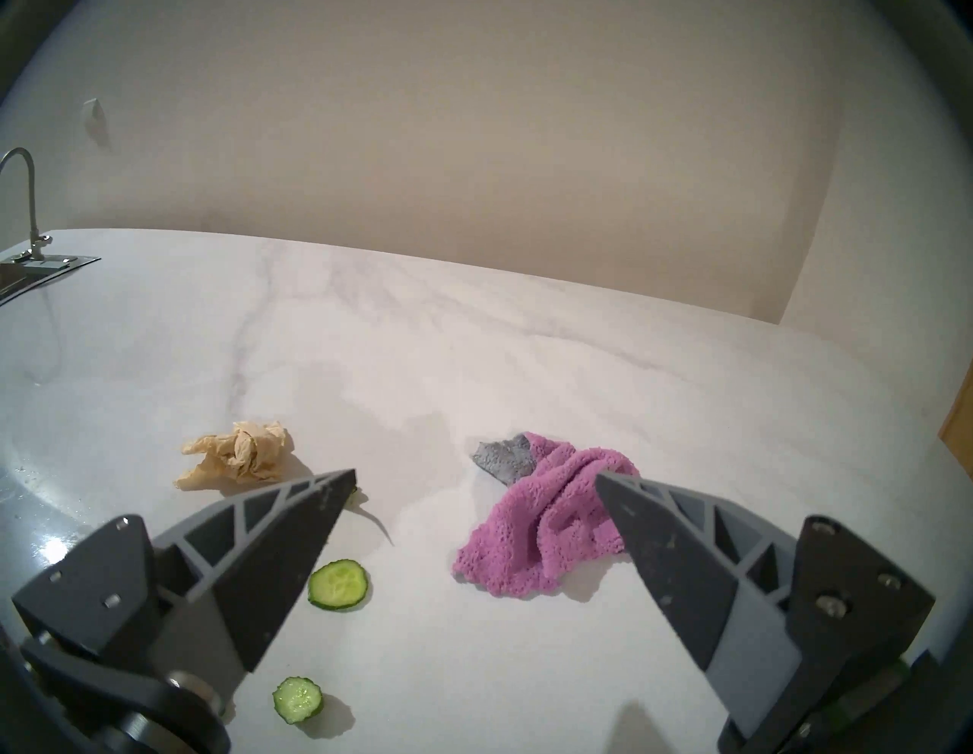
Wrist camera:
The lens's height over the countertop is 19.4 centimeters.
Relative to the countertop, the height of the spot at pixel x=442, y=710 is 0.0 centimeters.
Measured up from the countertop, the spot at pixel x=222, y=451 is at 2.6 centimeters.
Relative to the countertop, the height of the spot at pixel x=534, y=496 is 3.0 centimeters.
